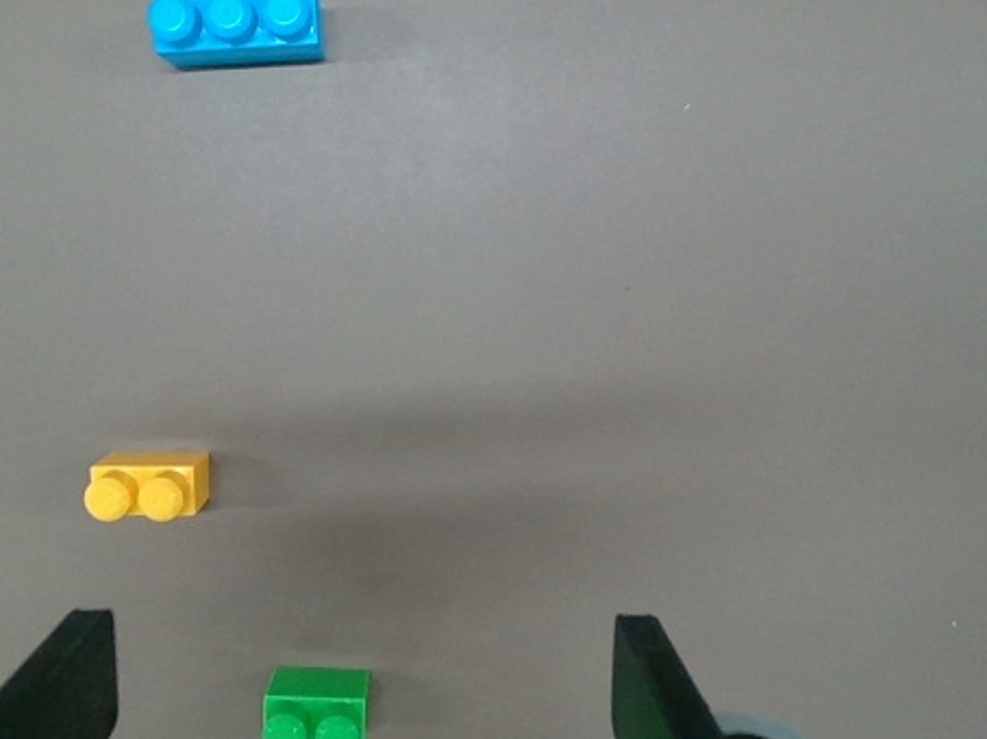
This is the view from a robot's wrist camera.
If you read the image row by row starting at the bottom edge, which of the block near (229,27) or the green two-stud brick near (316,705) comes up first? The green two-stud brick.
In a horizontally flipped print of this photo, which half, right or left, should you tell a friend to check for the block near (229,27)? Right.
